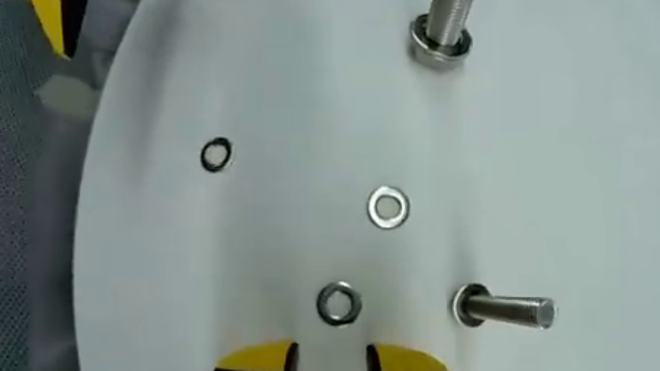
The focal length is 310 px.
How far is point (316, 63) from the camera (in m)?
0.16
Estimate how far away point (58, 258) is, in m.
0.17
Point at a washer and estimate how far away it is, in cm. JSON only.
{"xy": [374, 212], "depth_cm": 13.8}
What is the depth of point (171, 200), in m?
0.15
